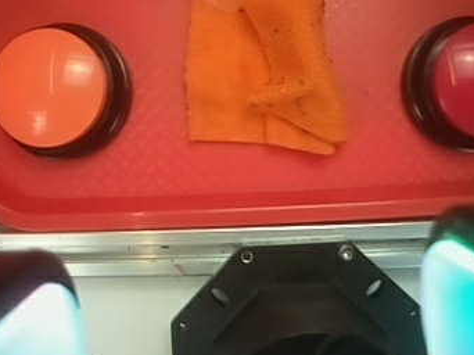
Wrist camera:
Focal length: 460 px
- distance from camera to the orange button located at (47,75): 261 millimeters
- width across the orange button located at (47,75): 68 millimeters
